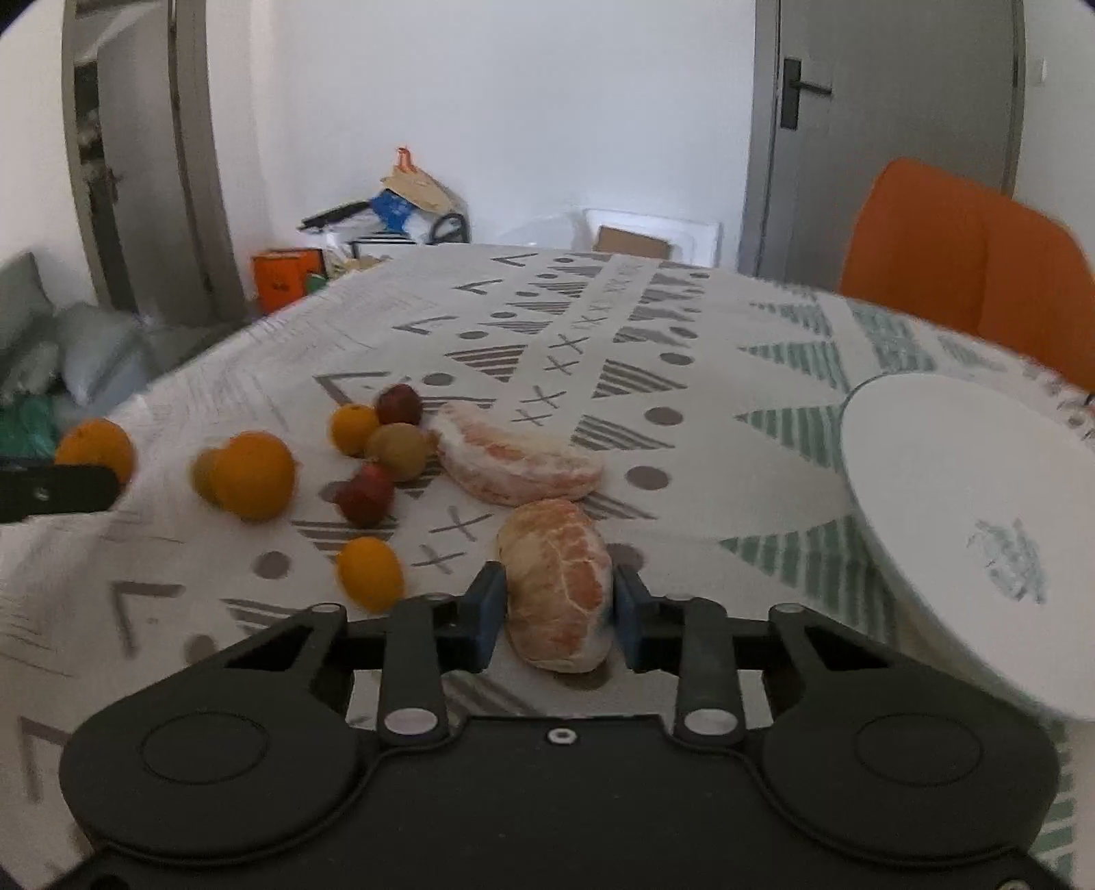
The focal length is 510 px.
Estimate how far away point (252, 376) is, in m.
0.30
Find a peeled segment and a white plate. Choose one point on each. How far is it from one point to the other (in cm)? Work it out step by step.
Peeled segment: pixel (511, 467), depth ≈ 19.9 cm
White plate: pixel (971, 492), depth ≈ 19.4 cm
Gap across the image ≈ 22.3 cm
Depth gap = 19.9 - 19.4 = 0.5 cm
Straight-line distance = √(gap across the image² + depth gap²) = √(22.3² + 0.5²) = 22.3 cm
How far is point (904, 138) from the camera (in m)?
1.05
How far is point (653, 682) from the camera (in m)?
0.14
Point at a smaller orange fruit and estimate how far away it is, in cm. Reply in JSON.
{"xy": [370, 573], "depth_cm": 15.8}
